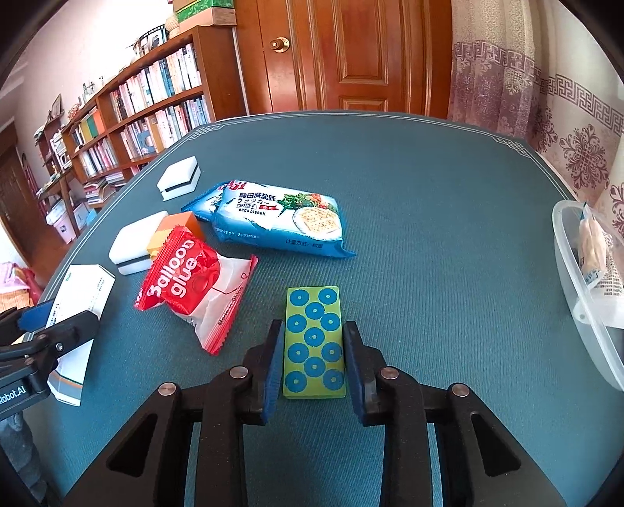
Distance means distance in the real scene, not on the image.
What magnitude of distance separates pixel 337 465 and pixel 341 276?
4.53 inches

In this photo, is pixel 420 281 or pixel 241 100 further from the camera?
pixel 241 100

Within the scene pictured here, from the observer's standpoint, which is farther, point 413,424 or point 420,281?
point 420,281

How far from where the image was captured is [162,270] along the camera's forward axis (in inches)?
5.14

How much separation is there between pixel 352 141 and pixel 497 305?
0.883ft

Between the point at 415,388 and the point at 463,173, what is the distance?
26.4 centimetres

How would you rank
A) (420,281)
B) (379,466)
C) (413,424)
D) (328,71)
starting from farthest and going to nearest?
1. (328,71)
2. (420,281)
3. (379,466)
4. (413,424)

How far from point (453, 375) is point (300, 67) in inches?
40.52

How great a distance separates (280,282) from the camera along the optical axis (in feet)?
0.523

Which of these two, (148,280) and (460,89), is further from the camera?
(460,89)

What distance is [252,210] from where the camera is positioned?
0.142 metres

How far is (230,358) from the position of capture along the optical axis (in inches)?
5.01

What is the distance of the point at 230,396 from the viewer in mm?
65

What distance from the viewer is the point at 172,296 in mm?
126

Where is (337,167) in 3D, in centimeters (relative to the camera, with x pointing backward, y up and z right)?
(-25.1, 10.8, 2.8)

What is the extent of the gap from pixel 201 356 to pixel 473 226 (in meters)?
0.232

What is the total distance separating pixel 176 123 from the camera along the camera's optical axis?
2.737 feet

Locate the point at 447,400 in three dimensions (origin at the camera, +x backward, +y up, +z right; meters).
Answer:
(-0.062, -0.046, 0.046)

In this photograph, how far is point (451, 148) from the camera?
0.903ft

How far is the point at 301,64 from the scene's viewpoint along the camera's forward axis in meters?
0.692

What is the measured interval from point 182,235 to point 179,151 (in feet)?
1.148

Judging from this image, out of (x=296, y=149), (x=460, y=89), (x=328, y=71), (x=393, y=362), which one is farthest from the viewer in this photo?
(x=328, y=71)

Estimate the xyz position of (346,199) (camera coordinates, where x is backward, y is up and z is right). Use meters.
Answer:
(-0.211, 0.059, 0.031)
